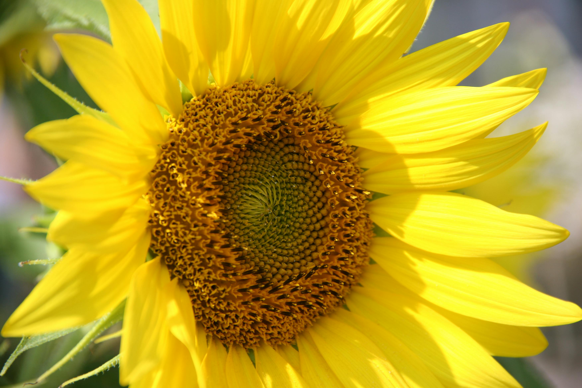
From the camera's point of view, is the green sepal at pixel 68,97 or the elongated yellow petal at pixel 462,224 farther away?
=> elongated yellow petal
Guess how far the flower disc is from the lens. Give it in cm. No need to be exact.
=> 25
Camera-to-point 418,62 range, in cm? No need to be exact.
=> 25
